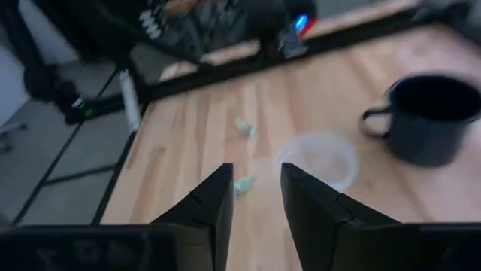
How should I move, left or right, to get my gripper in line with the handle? Right for the handle.
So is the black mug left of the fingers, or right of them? That's right.
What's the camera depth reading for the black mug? Roughly 33.8 centimeters.
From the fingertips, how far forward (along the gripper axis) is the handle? 23.0 centimeters in the pointing direction.
